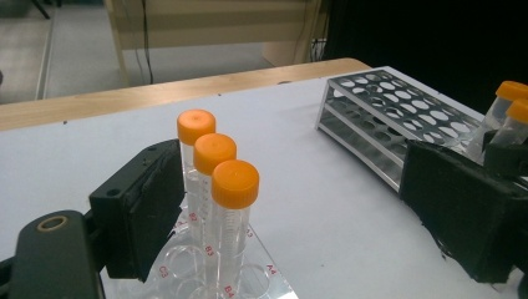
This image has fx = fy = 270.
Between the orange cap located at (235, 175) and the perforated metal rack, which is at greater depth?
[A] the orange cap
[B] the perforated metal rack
B
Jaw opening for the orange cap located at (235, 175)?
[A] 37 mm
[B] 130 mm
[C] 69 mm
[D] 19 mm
D
